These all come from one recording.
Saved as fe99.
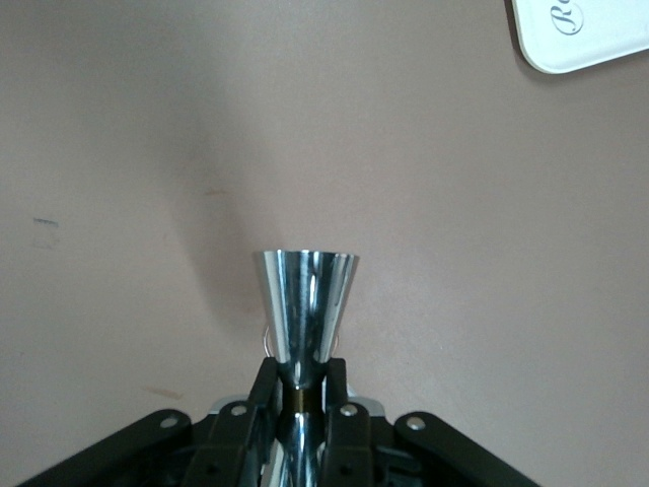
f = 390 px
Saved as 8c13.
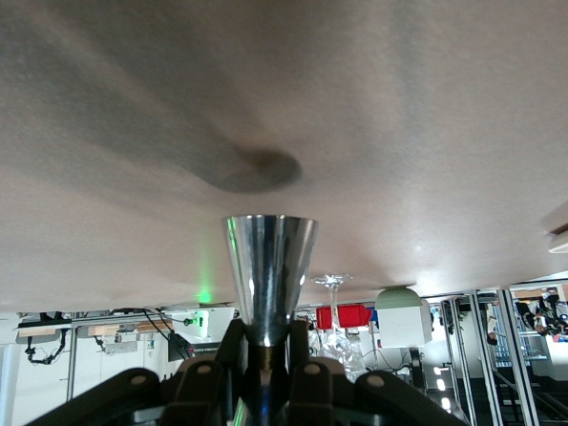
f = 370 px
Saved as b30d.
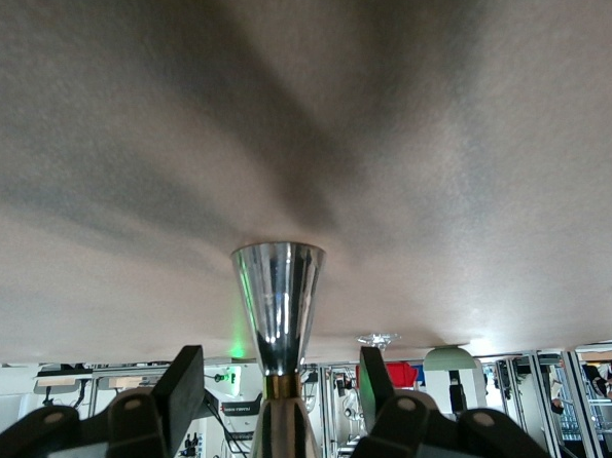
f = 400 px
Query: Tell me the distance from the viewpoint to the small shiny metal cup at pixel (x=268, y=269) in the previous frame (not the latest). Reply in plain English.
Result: Depth: 5 inches.
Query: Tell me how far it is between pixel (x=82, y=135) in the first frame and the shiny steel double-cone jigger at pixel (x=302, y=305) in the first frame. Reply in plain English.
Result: It comes to 11 inches.
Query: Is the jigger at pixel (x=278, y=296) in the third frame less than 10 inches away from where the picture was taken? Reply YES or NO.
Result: YES
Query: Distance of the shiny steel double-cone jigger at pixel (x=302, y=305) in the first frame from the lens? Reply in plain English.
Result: About 6 inches.
